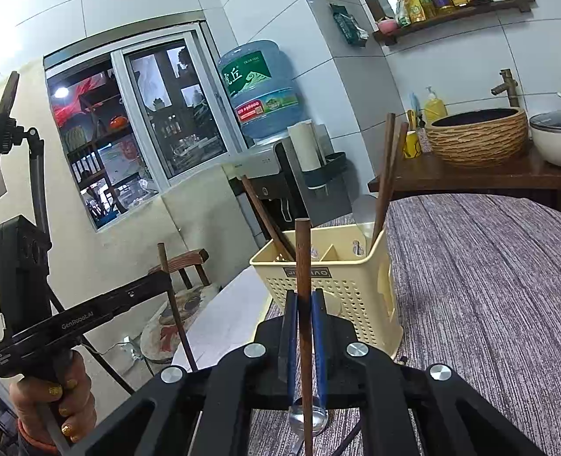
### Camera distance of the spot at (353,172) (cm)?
The depth of the spot at (353,172) is 103.7 centimeters.

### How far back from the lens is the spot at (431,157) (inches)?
Measured from the camera, the spot at (431,157) is 36.0 inches away.

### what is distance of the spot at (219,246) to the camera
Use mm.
The spot at (219,246) appears at a camera distance of 1150 millimeters.

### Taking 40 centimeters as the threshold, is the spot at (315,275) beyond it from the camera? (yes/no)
No

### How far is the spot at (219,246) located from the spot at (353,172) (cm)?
A string stretched from the spot at (219,246) to the spot at (353,172) would measure 64.1 centimeters.

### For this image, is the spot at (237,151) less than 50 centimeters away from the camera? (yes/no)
No

